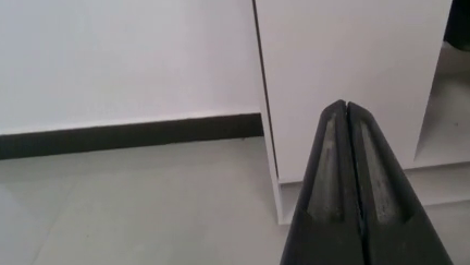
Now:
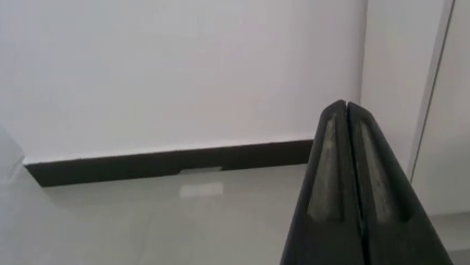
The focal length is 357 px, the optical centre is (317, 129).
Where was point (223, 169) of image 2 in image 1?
[147, 145]
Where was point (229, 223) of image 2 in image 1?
[142, 192]
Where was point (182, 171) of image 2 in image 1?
[107, 147]
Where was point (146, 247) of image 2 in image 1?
[61, 213]
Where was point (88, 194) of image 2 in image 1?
[16, 168]
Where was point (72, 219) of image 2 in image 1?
out of view
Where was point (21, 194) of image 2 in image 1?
out of view
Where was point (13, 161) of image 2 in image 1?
out of view
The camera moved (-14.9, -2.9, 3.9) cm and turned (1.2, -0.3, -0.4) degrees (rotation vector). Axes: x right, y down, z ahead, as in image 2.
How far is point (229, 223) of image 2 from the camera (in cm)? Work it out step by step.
Match in image 1: (142, 192)
Lens distortion: small
With the camera's turn undone = (142, 192) rotated by (-1.2, 0.3, 0.4) degrees = (143, 198)
Shift in x = 143 - 229 = -86 px
Pixels from centre = 143 - 317 = -174 px
Depth = (focal length * move right - pixels from centre * move ahead) / shift = (357 * (-14.9) - (-174) * 3.9) / (-86) = (-5319.3 - (-678.6)) / (-86) = -4640.7 / (-86) = 54.0 cm
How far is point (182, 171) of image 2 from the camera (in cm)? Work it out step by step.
Match in image 1: (107, 147)
Lens distortion: small
With the camera's turn undone = (107, 147) rotated by (-1.2, 0.3, 0.4) degrees = (109, 153)
Shift in x = 109 - 182 = -73 px
Pixels from centre = 109 - 317 = -208 px
Depth = (focal length * move right - pixels from centre * move ahead) / shift = (357 * (-14.9) - (-208) * 3.9) / (-73) = (-5319.3 - (-811.2)) / (-73) = -4508.1 / (-73) = 61.8 cm
